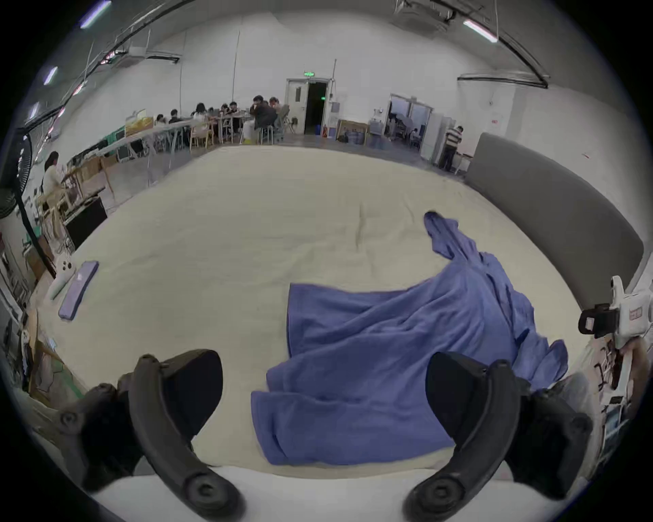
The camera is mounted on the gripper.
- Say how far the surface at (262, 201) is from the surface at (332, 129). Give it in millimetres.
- 6750 millimetres
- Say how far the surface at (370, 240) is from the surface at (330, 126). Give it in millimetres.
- 6892 millimetres
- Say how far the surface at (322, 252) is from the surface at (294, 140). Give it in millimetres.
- 5749 millimetres
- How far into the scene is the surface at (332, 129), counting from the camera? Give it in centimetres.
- 563.1 centimetres
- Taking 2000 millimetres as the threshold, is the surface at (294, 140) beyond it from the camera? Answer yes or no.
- yes
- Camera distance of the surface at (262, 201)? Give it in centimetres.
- 48.9 centimetres
